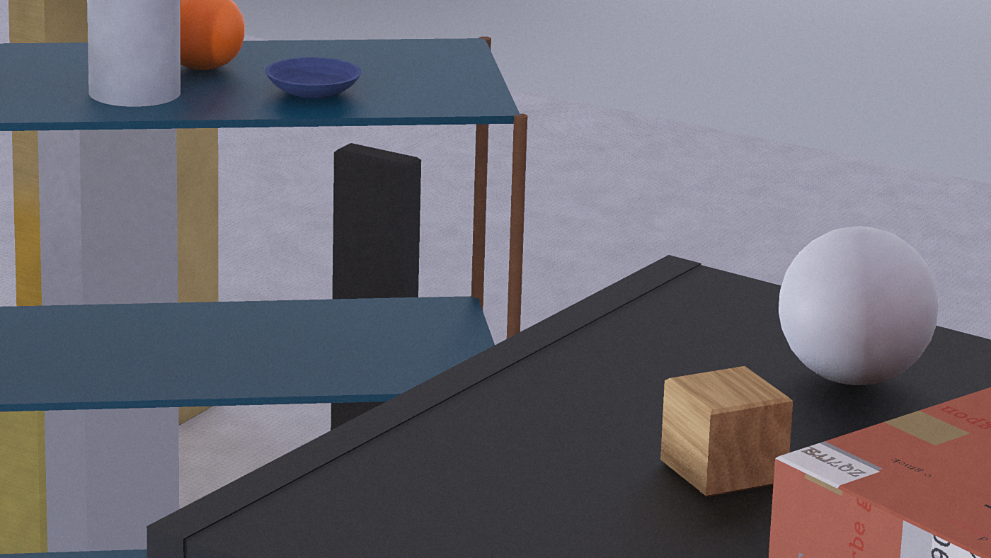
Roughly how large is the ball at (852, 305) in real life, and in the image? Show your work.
Real span ≈ 5.6 cm
Edge pixels: (778, 305), (937, 305)
Span in pixels = 937 − 778 = 159 px
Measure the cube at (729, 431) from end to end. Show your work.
Real span ≈ 4.3 cm
Edge pixels: (662, 428), (790, 434)
Span in pixels = √((790 − 662)² + (434 − 428)²) = 128 px
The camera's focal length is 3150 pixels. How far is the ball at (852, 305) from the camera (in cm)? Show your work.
Depth = focal length × real span / span in pixels = 3150 × 5.6 / 159 = 110.9 cm
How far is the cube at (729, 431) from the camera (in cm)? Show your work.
Depth = focal length × real span / span in pixels = 3150 × 4.3 / 128 = 105.8 cm
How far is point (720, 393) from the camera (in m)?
1.041
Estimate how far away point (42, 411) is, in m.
3.809
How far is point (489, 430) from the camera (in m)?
1.085
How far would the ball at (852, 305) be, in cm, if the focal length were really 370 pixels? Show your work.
Depth = focal length × real span / span in pixels = 370 × 5.6 / 159 = 13.0 cm
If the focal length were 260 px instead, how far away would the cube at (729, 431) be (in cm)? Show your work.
Depth = focal length × real span / span in pixels = 260 × 4.3 / 128 = 8.7 cm
